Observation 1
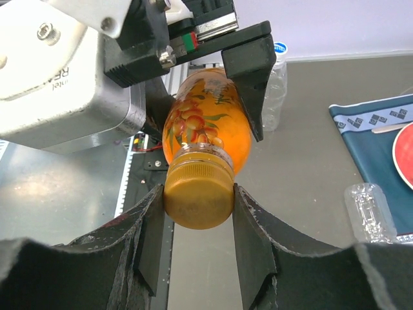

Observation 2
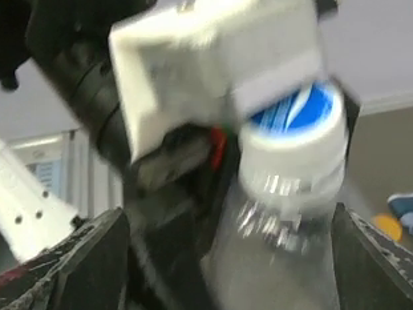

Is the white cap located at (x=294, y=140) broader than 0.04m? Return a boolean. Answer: false
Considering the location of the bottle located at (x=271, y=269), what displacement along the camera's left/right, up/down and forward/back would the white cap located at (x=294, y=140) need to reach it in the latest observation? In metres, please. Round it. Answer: left: 0.00, down: 0.04 and forward: 0.04
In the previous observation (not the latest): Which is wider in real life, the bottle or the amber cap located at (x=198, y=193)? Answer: bottle
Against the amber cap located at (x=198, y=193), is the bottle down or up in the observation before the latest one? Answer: up
